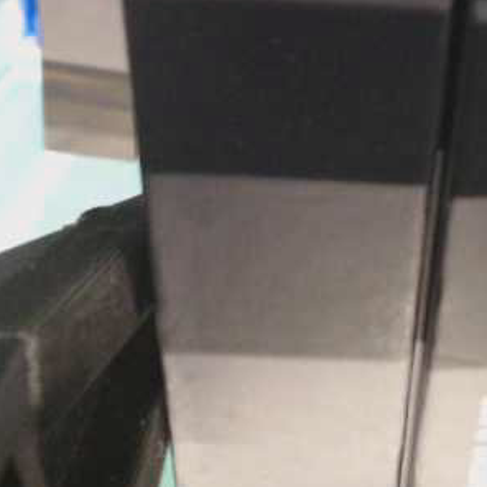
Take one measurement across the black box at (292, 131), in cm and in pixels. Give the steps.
True size ≈ 3.0 cm
Endpoints: (139, 131), (438, 131)
Size in the image = 438 - 139 = 299 px
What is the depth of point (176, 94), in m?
0.10
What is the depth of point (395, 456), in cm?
13.8
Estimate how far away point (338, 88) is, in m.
0.10
